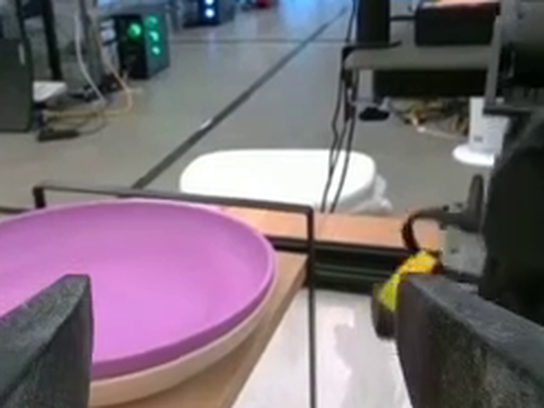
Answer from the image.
Along the viewing direction, how far away is point x=202, y=268? Write numbers in words.
Forty-one centimetres

Give me the range from the camera to point x=286, y=152. Write numbers in words.
One hundred fifty-eight centimetres

Point x=316, y=18 is how far from the camera? Write numbers in words.
Five hundred fifty-five centimetres

What distance is point x=292, y=345 from the camera at? Write numbers in words.
Sixty-one centimetres

Determine whether point x=139, y=238 is positioned at a distance of less than 100 centimetres from the camera. Return a boolean.
True

How far does the camera sit from point x=218, y=36? Write numbers in words.
Five hundred forty centimetres

Tell me how far it is between point x=292, y=345 and point x=148, y=62. Write numbers in words.
Four hundred thirty-six centimetres

Check whether the distance from the camera to point x=148, y=62 is below 620 centimetres. Return a boolean.
True

